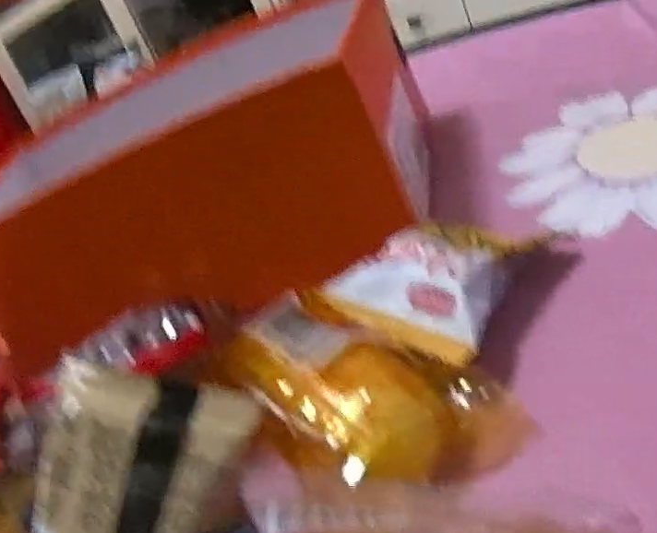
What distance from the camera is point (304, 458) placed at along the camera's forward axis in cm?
19.8

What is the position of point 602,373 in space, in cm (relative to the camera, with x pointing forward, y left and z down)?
(20.5, -8.7, 3.3)

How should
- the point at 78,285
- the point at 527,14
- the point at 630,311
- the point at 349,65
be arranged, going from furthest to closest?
the point at 527,14 → the point at 78,285 → the point at 349,65 → the point at 630,311

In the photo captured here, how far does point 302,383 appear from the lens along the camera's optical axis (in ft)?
0.678

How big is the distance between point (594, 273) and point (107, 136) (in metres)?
0.336

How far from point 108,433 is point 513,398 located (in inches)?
5.01

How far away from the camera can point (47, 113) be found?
1.807 metres

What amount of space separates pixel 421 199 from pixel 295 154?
0.221 ft

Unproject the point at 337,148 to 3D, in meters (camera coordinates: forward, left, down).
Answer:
(0.263, -0.002, -0.045)

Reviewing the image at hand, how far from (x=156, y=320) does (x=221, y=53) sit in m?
0.232

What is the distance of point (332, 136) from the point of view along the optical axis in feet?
0.854

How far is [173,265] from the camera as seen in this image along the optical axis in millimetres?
300

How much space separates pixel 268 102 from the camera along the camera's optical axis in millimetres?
253

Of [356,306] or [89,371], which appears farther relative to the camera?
[356,306]

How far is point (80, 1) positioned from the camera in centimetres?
168.4

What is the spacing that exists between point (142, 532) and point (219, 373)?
0.057m

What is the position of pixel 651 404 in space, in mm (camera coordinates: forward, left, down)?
(187, -96, 40)

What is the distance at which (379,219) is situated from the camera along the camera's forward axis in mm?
280

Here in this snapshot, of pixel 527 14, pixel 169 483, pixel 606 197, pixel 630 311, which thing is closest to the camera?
pixel 169 483

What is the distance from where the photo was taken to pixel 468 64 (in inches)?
18.66

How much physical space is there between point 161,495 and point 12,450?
3.13 inches

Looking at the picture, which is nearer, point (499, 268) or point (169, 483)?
point (169, 483)
